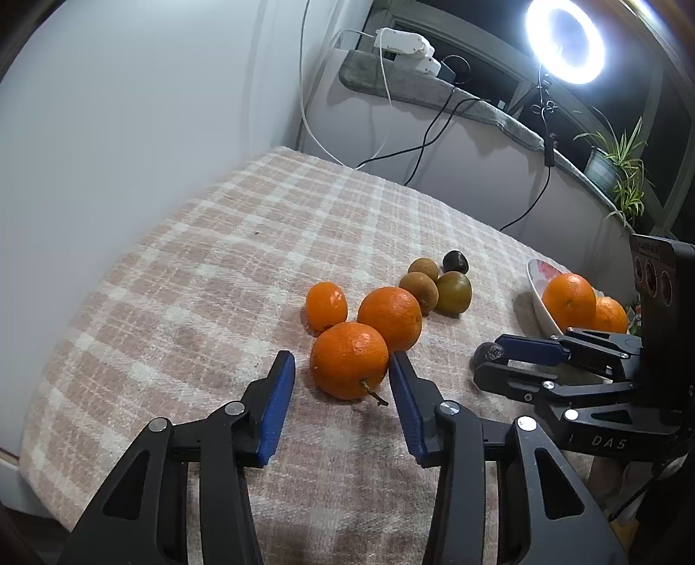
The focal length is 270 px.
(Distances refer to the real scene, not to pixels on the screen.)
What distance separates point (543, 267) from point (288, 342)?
314mm

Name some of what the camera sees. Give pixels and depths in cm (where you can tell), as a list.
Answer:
- checked cloth (269, 243): 19.2 cm
- plant (621, 161)
- ledge (435, 91): 36.8 cm
- ring light (565, 41)

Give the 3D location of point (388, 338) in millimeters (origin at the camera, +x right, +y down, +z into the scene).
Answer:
(24, 26, 133)

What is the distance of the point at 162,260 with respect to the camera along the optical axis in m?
0.150

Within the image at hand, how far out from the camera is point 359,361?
0.358ft

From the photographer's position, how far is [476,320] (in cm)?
20.0

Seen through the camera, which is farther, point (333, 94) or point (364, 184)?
point (333, 94)

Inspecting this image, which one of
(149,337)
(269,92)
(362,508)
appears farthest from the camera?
(269,92)

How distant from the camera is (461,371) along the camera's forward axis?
0.156 metres

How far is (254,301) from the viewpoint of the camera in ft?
0.494

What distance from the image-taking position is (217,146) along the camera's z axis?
0.735ft

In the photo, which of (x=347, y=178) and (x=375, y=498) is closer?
(x=375, y=498)

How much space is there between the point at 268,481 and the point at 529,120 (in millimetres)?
704

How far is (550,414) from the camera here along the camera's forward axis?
8.8 centimetres

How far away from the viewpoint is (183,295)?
0.451 ft

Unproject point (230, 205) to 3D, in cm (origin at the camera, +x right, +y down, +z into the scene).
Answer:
(-10.0, -7.4, 21.5)

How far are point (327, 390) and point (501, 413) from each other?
0.387ft

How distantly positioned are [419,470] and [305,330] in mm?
98
